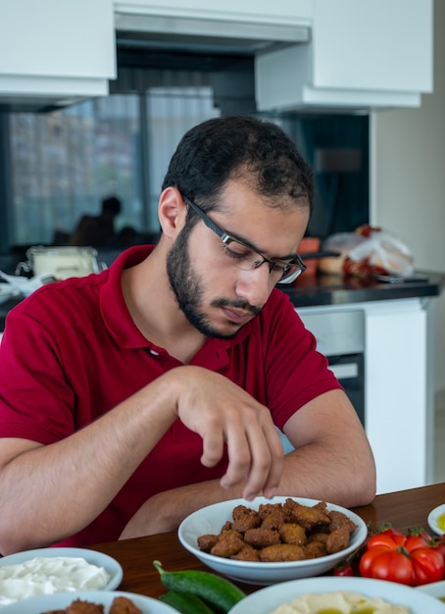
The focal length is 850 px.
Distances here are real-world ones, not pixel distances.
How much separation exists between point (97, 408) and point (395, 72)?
2207 mm

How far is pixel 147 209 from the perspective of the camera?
3311 mm

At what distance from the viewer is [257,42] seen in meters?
3.14

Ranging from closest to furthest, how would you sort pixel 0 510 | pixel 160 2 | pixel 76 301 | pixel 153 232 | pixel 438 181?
pixel 0 510
pixel 76 301
pixel 160 2
pixel 153 232
pixel 438 181

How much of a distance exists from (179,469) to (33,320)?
1.21 feet

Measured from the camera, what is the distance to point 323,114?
363 cm

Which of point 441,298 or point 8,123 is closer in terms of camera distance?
point 8,123

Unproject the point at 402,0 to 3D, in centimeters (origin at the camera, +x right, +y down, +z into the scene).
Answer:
(67, -114, 318)

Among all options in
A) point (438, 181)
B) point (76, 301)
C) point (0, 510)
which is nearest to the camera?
point (0, 510)

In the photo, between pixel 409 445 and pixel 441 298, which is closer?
pixel 409 445

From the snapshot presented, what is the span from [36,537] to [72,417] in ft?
0.89

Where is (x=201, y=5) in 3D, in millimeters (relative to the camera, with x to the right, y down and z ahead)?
(-69, -990, 2807)

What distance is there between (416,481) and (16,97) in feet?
6.47

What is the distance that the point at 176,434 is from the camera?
1.51 metres

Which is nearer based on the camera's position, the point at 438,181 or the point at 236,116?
the point at 236,116

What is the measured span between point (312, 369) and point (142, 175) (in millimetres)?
1837

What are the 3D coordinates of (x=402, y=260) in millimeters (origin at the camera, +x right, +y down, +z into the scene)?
(697, -180, 3311)

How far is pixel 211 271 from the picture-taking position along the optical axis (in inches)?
55.8

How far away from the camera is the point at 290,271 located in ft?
4.91

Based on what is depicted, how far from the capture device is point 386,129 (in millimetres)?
4586

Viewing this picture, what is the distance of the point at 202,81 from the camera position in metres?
3.38

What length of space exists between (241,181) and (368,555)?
64 cm

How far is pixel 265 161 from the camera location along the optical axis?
1.40 meters
